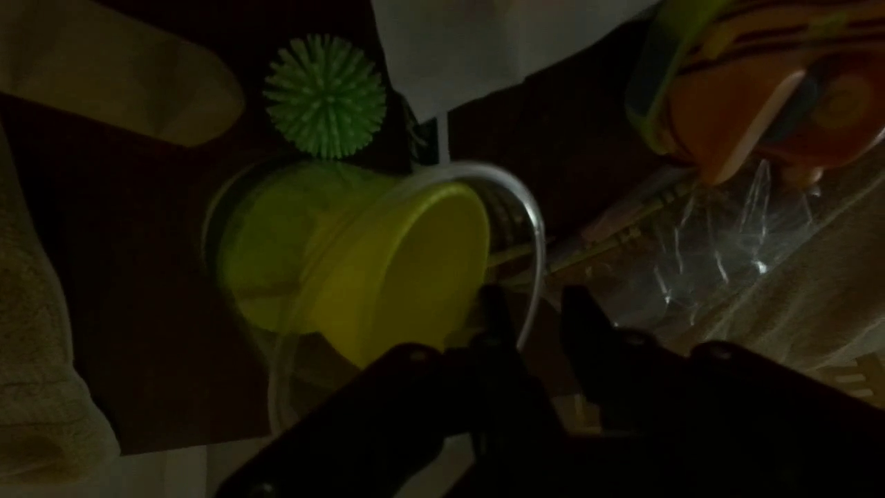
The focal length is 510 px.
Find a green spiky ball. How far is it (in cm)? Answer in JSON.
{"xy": [327, 111], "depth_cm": 17.0}
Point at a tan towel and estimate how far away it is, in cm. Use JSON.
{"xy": [57, 434], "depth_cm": 30.4}
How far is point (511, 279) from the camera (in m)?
0.314
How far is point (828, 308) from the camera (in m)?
0.492
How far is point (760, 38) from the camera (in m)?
0.162
